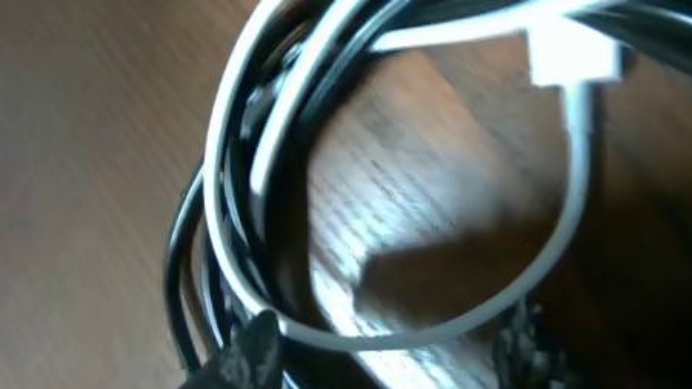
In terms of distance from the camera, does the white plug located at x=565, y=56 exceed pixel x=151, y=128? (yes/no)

no

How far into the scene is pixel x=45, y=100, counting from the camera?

159 mm

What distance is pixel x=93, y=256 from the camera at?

156 mm

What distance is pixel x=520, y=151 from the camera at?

91 mm

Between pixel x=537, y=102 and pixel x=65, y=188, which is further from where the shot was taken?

pixel x=65, y=188

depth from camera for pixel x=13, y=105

168 mm

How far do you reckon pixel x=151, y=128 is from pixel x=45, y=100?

48 mm

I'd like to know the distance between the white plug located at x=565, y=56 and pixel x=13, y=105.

169 mm

